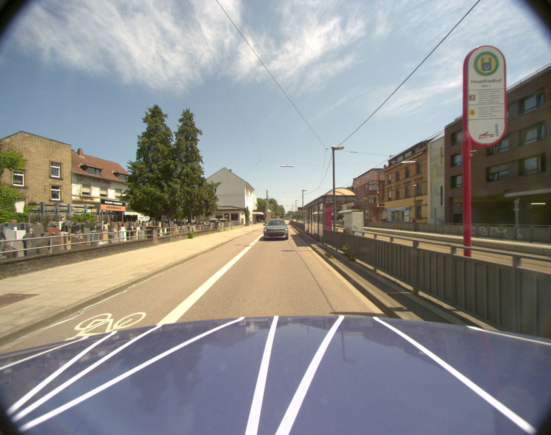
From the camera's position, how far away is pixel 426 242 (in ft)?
45.3

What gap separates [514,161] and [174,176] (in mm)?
36560

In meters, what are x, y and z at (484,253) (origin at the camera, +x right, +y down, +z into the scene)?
(10.24, 1.65, 9.52)

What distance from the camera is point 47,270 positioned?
5578 mm

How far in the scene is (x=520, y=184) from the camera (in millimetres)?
18616

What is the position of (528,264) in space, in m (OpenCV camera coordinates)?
(9.34, 1.65, 7.16)

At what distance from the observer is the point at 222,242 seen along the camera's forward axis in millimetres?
13412

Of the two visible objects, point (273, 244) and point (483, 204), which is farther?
point (483, 204)

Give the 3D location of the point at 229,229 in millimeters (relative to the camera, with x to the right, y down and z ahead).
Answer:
(-6075, 1280, 25013)

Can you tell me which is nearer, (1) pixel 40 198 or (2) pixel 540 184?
(2) pixel 540 184

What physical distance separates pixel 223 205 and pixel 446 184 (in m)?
41.7

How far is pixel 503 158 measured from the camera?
20.1 metres

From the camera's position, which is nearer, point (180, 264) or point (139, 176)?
point (180, 264)

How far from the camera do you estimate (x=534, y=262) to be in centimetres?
753

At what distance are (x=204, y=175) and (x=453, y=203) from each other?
110 ft

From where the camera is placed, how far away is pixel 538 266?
6.96m

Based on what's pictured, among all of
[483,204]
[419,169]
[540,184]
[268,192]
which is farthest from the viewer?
[268,192]

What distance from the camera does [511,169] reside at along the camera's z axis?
1944 cm

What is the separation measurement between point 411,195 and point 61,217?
47457mm

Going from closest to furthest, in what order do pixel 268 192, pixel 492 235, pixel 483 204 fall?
1. pixel 492 235
2. pixel 483 204
3. pixel 268 192

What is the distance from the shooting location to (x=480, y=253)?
30.8ft

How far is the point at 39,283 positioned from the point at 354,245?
27.9 ft

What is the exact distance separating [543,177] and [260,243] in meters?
25.4
